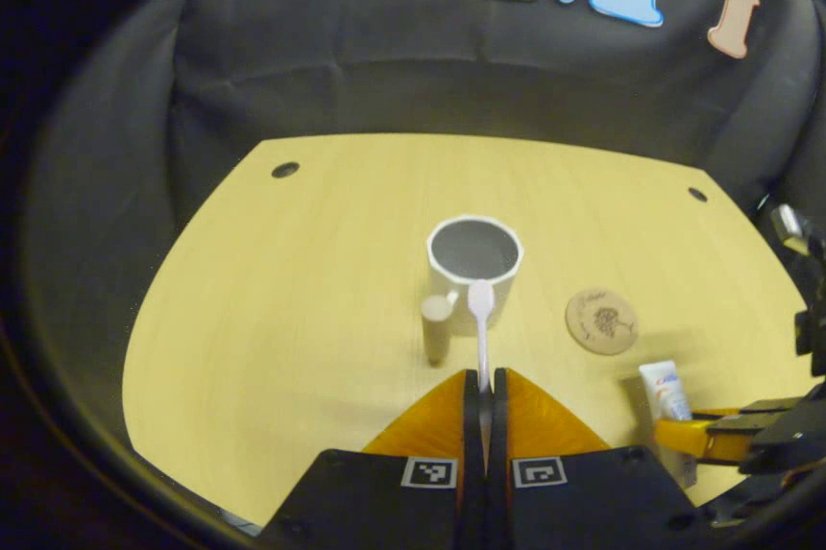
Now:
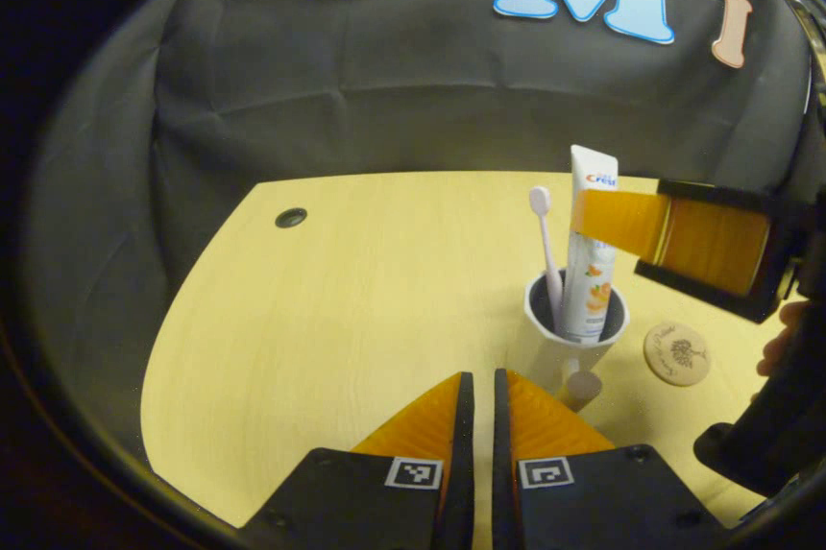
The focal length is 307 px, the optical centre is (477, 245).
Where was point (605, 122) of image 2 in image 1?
[586, 98]
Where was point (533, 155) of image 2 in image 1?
[511, 124]
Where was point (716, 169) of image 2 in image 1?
[706, 154]
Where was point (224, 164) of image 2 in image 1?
[234, 124]
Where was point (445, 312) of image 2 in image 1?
[386, 251]
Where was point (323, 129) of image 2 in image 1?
[322, 95]
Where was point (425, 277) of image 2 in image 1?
[379, 223]
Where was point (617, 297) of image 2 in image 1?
[510, 241]
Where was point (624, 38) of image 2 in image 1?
[610, 20]
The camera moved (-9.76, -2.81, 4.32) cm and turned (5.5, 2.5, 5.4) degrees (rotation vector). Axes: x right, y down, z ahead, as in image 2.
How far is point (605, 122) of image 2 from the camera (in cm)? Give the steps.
Same point in image 1: (586, 98)
Lens distortion: too large to triangulate
Estimated depth ≈ 58.1 cm
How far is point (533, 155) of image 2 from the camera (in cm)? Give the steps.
Same point in image 1: (511, 124)
Lens distortion: too large to triangulate
Estimated depth ≈ 63.5 cm
